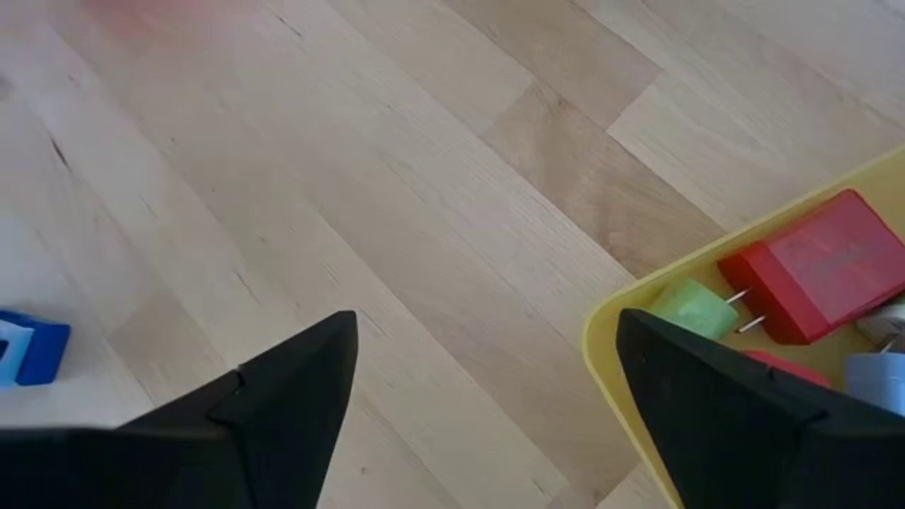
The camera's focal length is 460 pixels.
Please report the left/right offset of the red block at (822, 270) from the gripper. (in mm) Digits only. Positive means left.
-142

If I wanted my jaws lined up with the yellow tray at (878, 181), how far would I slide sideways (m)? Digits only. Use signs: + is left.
-0.193

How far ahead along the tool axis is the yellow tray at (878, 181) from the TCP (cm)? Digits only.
12.1

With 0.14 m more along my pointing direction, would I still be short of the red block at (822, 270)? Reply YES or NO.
NO.

